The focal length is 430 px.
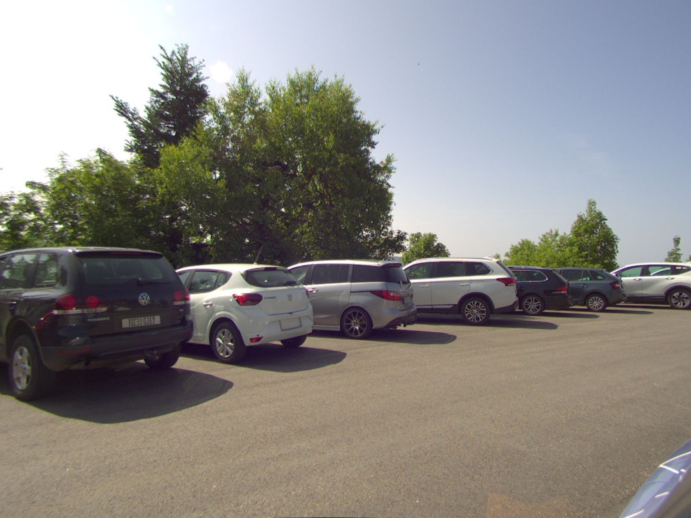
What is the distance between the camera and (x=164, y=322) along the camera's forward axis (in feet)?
17.3

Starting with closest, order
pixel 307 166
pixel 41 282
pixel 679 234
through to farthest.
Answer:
pixel 41 282
pixel 307 166
pixel 679 234

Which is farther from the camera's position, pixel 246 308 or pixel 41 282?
pixel 246 308

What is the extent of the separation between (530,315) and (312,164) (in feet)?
31.9

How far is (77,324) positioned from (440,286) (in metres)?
8.49

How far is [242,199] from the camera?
14.3m

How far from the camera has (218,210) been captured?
14.2 m

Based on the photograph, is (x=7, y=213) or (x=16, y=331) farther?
(x=7, y=213)

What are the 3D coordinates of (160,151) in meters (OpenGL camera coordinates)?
(-5.08, 2.84, -11.58)

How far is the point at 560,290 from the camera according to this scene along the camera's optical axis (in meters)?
12.9

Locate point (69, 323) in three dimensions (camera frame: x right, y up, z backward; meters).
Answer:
(-2.92, -0.66, -4.43)

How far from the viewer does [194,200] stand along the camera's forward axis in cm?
1201

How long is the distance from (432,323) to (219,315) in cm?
610

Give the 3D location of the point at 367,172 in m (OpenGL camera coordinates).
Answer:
(0.82, 3.12, -16.15)

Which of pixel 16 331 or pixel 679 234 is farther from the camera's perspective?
pixel 679 234

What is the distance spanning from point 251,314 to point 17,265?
3.07 meters

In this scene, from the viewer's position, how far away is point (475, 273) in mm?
10912

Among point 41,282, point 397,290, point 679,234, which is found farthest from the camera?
point 679,234

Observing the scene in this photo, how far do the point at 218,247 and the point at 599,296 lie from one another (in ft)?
40.2

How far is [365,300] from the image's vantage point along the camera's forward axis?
857 centimetres

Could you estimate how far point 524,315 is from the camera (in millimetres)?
12966

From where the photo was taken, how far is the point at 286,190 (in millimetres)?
13991

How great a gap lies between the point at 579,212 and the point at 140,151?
2269cm
